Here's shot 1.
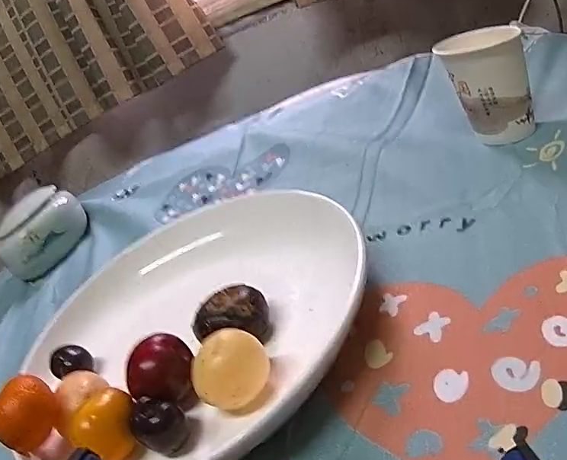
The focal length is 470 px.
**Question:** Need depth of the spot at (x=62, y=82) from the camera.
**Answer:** 102.5 cm

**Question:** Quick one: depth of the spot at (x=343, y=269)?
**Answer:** 25.9 cm

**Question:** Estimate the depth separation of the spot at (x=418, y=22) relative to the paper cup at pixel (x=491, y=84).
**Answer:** 66.9 cm

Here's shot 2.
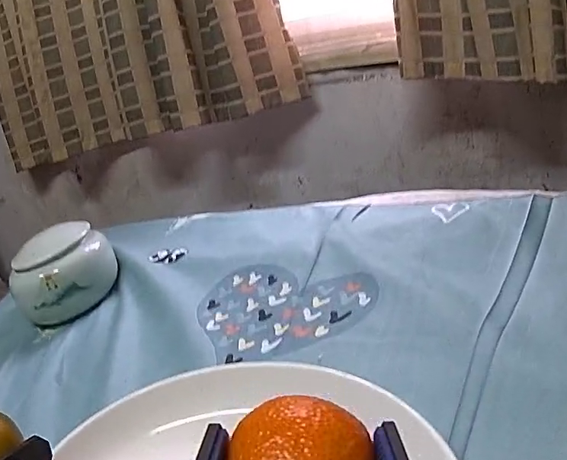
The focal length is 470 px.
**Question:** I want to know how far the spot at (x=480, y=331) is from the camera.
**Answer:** 31.1 cm

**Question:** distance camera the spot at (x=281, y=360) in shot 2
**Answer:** 35.0 cm

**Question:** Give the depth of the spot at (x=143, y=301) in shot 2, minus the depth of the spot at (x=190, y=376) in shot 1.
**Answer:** 24.1 cm

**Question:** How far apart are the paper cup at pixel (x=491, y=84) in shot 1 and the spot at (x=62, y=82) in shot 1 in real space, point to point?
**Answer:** 102.2 cm

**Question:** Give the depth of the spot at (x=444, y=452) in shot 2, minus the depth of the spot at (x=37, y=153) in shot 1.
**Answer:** -99.0 cm

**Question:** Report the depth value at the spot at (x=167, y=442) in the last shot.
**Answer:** 27.4 cm

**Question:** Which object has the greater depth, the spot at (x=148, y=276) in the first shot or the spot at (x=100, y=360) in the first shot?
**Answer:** The spot at (x=148, y=276) in the first shot

